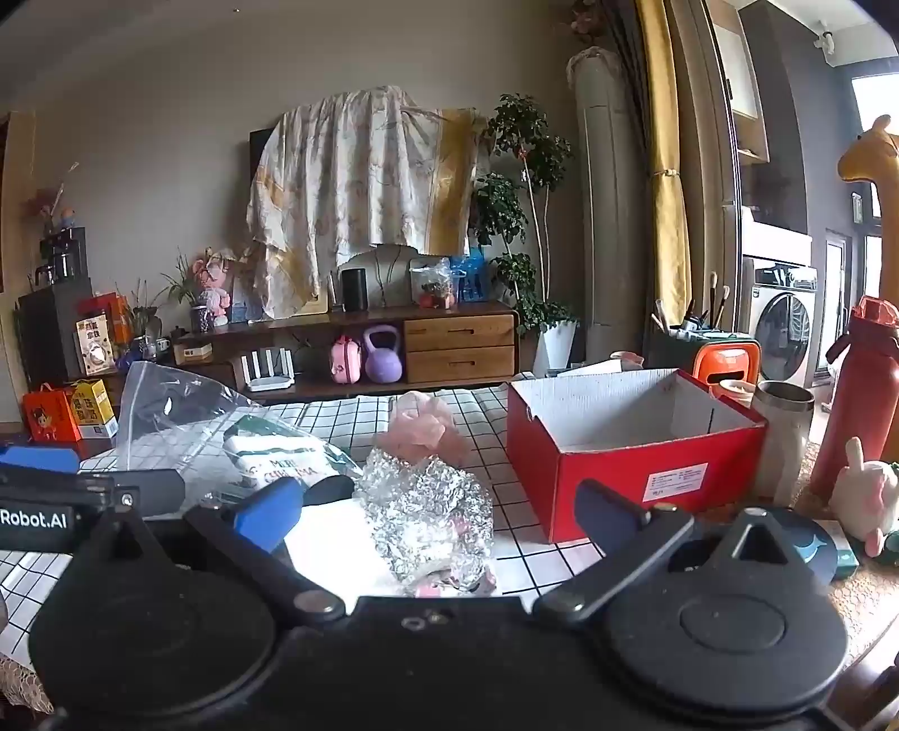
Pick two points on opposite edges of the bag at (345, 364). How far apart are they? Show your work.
Real size ≈ 21.8 cm
Edges: (345, 335), (345, 383)
Size in pixels = 383 - 335 = 48 px
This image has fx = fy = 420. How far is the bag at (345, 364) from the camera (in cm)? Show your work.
Depth = focal length · real size / size in pixels = 420 · 21.8 / 48 = 190.8 cm
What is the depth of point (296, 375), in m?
2.015
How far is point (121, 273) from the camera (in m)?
1.857
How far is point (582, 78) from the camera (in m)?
1.486
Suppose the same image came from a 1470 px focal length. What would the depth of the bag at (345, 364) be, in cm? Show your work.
Depth = focal length · real size / size in pixels = 1470 · 21.8 / 48 = 667.6 cm
